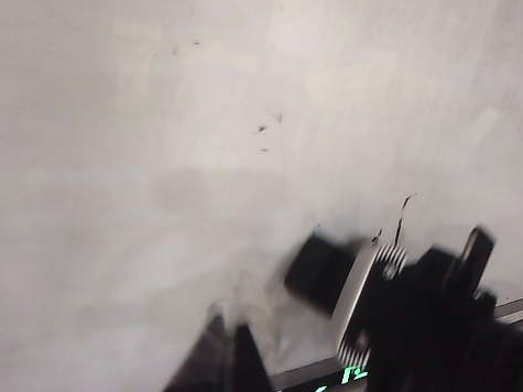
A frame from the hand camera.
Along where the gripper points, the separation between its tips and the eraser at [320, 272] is 8.1 inches.
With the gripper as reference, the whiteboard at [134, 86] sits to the left.
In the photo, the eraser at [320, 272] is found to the right of the gripper.
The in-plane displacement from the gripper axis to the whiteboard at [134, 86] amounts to 2.5 inches left and 1.0 inches down.
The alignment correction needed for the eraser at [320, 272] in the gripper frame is 1.6 inches right and 7.4 inches down.
